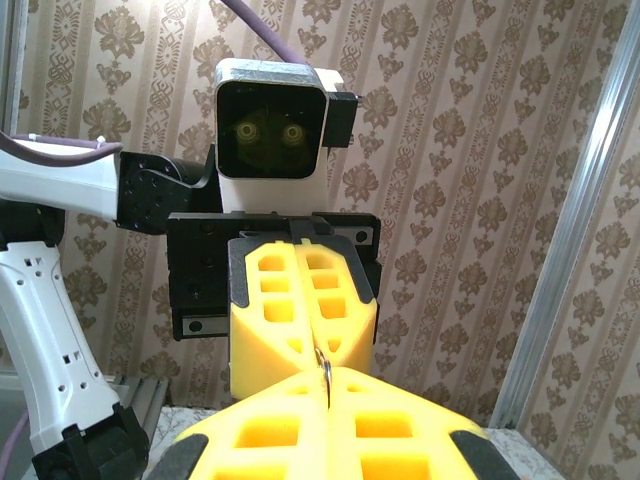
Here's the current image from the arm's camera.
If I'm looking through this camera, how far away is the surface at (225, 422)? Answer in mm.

About 67 mm.

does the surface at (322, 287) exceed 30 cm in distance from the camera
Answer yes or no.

No.

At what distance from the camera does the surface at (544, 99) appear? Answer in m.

About 0.74 m.

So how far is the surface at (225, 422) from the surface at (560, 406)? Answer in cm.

About 91 cm.

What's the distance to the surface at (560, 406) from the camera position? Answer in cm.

About 77 cm.

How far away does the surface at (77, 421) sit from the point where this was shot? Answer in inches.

About 14 in.

